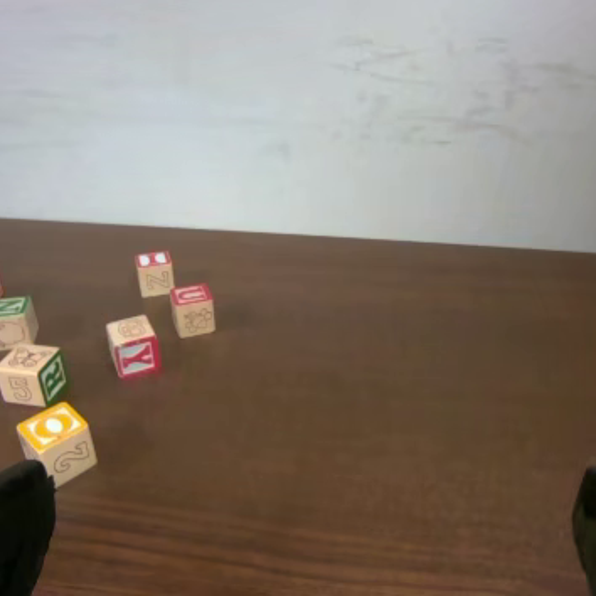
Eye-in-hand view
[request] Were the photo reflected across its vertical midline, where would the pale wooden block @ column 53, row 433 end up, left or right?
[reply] right
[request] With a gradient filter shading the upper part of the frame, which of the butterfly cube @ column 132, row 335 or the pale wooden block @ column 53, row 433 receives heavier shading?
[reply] the butterfly cube
